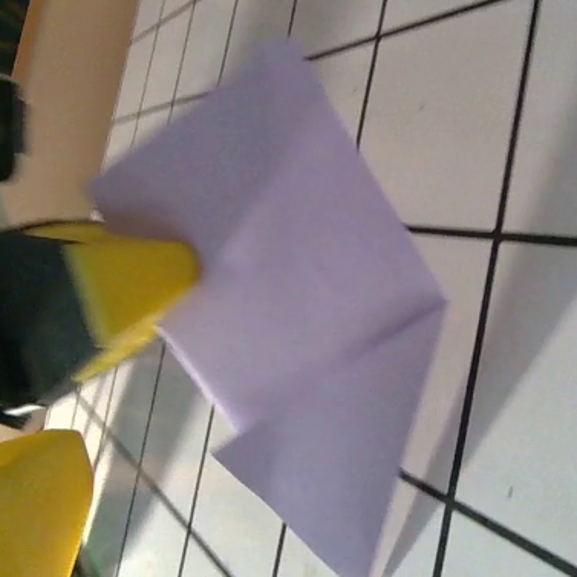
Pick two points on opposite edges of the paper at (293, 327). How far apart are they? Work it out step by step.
Real size ≈ 9.0 cm
Opposite edges: (196, 383), (420, 255)
Size in pixels = sqrt((420 - 196)^2 + (383 - 255)^2) = 258 px
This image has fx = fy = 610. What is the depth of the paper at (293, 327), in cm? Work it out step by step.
Depth = focal length * real size / size in pixels = 610 * 9.0 / 258 = 21.3 cm
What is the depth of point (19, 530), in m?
0.074
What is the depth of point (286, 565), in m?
0.292
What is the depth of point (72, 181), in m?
0.764
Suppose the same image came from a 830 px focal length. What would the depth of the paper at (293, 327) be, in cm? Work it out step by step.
Depth = focal length * real size / size in pixels = 830 * 9.0 / 258 = 29.0 cm
